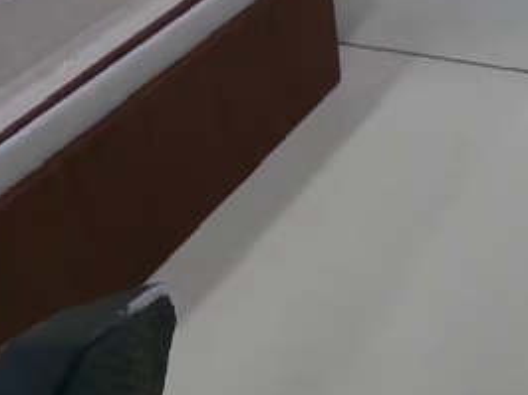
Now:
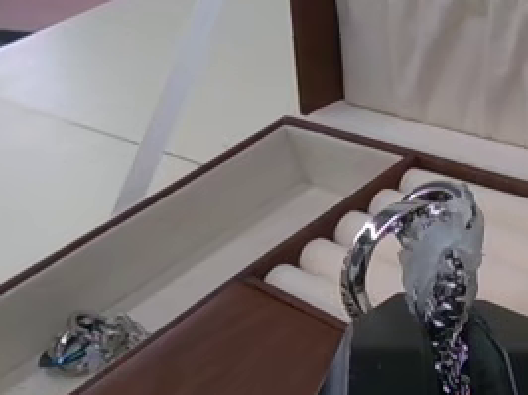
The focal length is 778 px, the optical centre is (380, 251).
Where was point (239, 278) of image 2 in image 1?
out of view
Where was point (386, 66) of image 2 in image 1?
out of view
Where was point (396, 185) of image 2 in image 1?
out of view
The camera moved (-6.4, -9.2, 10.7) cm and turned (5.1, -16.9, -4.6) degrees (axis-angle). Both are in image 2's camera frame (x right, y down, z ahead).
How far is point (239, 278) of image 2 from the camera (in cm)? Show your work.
In image 1: out of view, so can't triangulate
Depth by eye ≈ 21.0 cm
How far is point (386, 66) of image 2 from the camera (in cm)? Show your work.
In image 1: out of view, so can't triangulate
Depth by eye ≈ 28.1 cm
